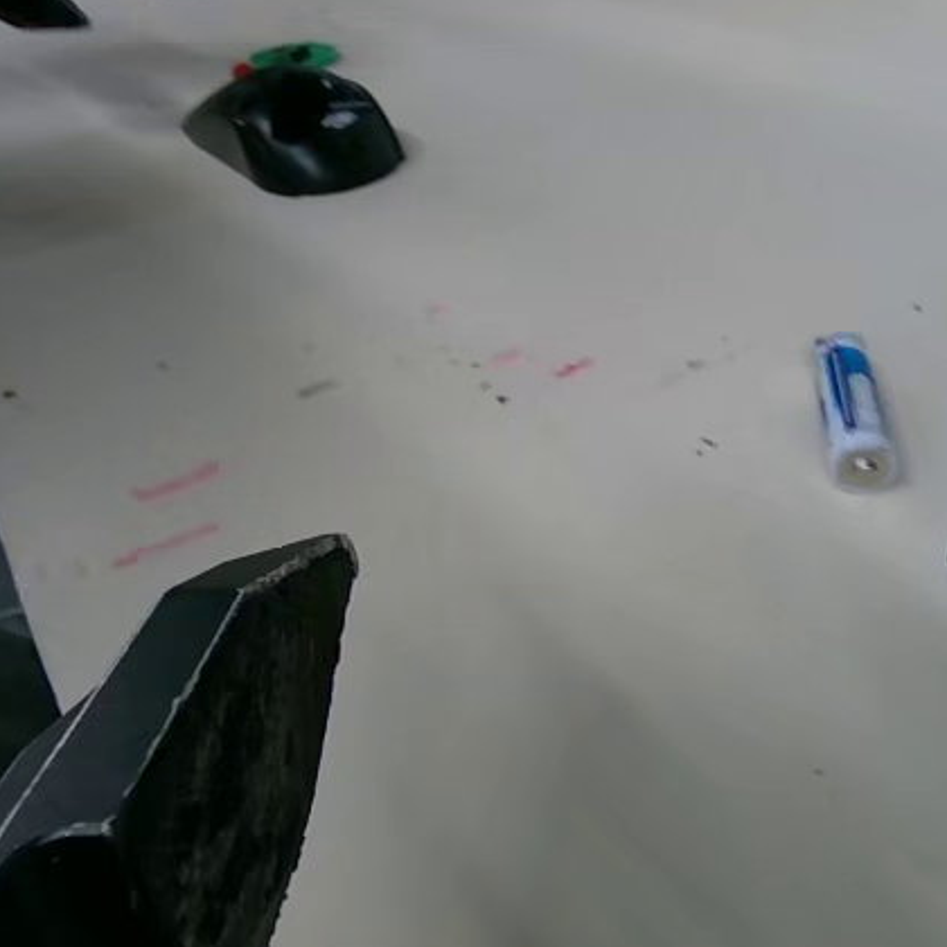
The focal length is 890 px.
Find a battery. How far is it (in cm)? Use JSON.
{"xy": [855, 411], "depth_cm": 19.2}
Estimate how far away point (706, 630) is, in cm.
15.5
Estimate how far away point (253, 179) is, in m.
0.34
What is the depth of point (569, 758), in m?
0.14
